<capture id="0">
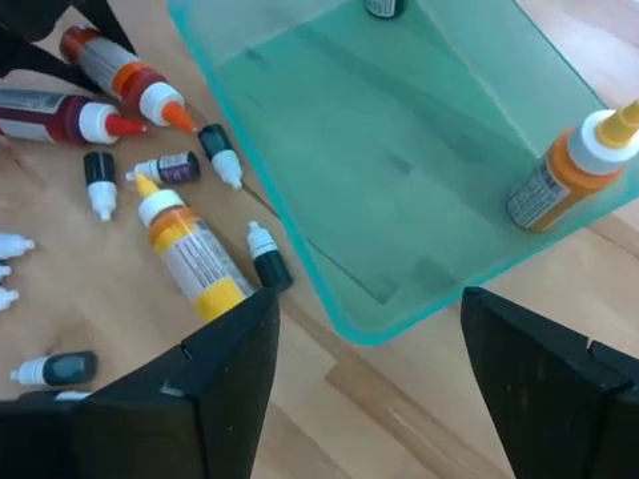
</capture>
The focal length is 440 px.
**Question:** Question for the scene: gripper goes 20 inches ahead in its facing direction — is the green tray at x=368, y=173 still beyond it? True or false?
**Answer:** False.

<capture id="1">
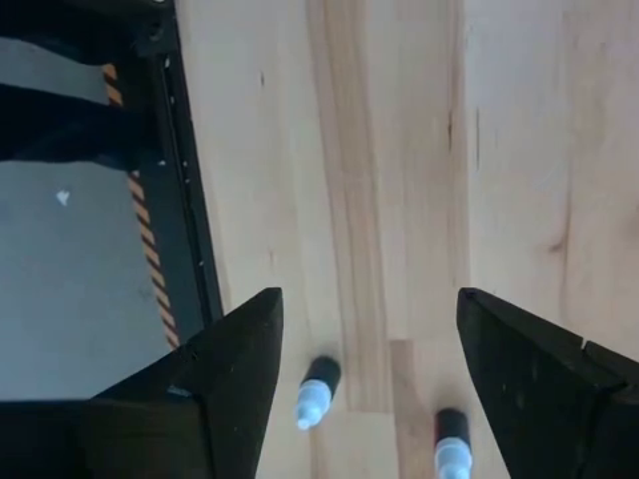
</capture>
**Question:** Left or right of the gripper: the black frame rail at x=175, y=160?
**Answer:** Left.

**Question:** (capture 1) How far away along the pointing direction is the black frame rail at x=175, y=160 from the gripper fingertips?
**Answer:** Approximately 5.6 inches.

